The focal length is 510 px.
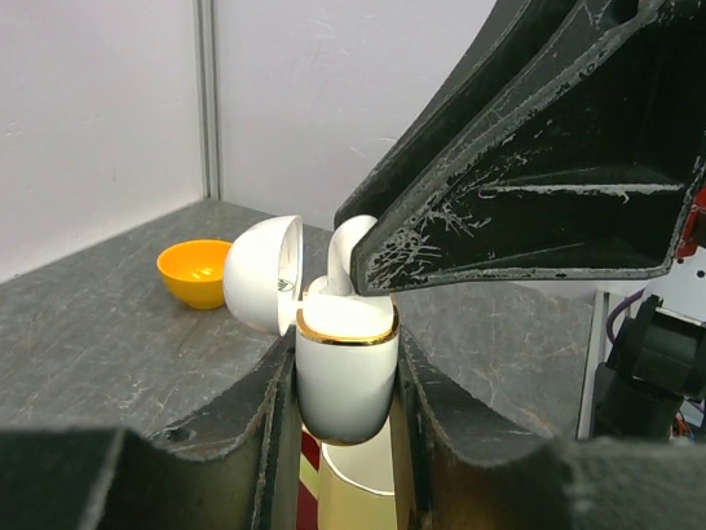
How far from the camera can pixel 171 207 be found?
939mm

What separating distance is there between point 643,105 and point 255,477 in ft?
0.367

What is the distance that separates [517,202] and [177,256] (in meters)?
0.595

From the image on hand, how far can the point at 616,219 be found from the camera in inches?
4.90

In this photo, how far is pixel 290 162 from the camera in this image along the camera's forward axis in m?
0.922

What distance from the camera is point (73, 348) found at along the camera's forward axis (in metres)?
0.552

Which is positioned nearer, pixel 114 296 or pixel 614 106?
pixel 614 106

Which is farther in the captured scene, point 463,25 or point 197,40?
point 197,40

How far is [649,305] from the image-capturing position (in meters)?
0.429

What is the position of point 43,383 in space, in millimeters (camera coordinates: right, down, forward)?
(-309, 118, 499)

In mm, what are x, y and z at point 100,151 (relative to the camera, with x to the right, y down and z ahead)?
(-387, -173, 775)

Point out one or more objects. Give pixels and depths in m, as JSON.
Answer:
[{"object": "earbud", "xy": [344, 255], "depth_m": 0.123}, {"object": "white charging case", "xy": [345, 363], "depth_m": 0.101}, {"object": "cream cup", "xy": [360, 507], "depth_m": 0.294}]

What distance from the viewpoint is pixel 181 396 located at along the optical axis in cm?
50.1

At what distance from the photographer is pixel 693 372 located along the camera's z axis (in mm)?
408

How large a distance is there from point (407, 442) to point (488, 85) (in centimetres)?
9.0

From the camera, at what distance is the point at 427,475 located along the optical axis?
0.072m

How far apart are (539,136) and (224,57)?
2.959 ft
